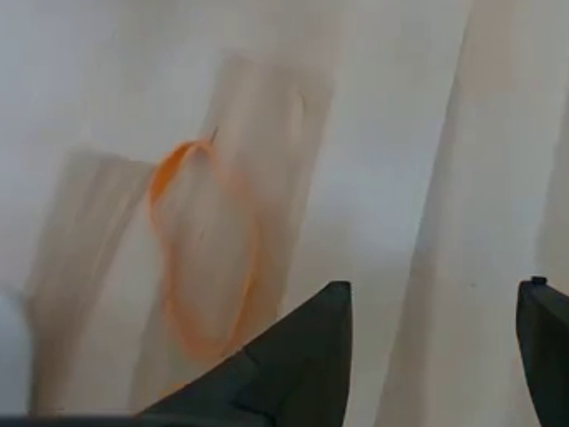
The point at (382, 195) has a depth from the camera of 200mm.
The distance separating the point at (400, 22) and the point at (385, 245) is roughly 87mm.
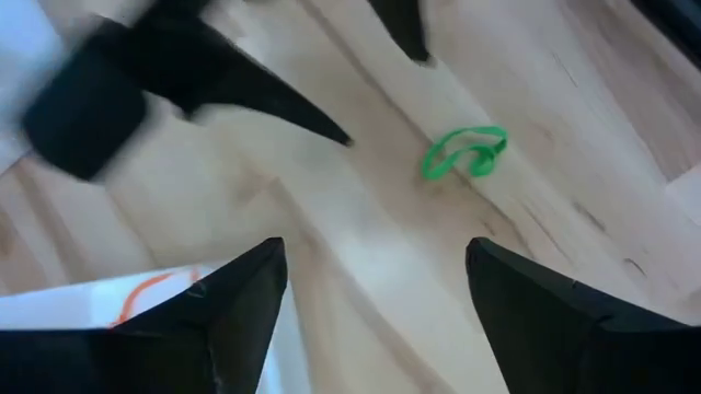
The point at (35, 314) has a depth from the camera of 291mm.
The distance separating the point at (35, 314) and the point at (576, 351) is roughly 382mm.
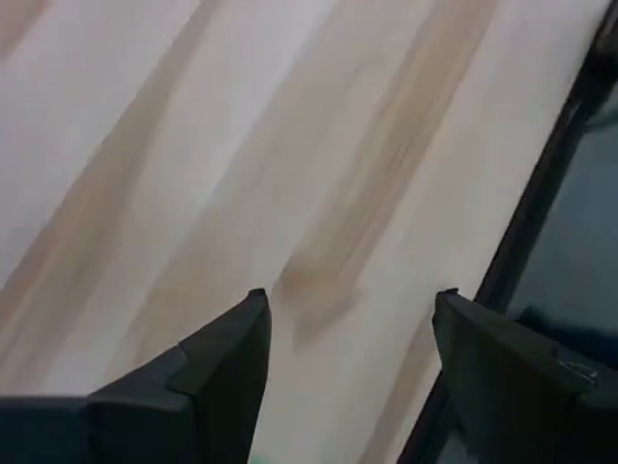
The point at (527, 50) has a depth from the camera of 229mm.
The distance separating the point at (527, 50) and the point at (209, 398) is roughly 249mm.
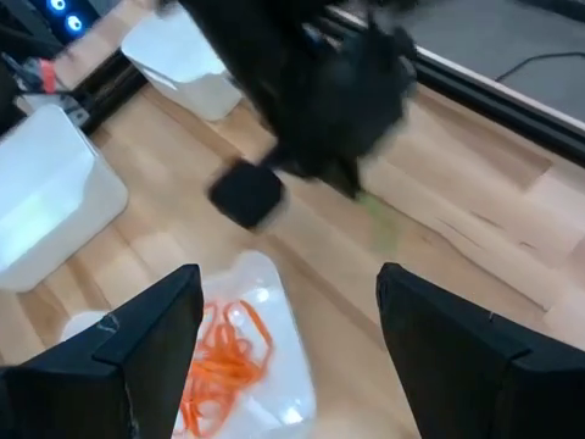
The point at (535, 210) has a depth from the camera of 367mm.
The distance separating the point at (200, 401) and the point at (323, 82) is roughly 287mm.
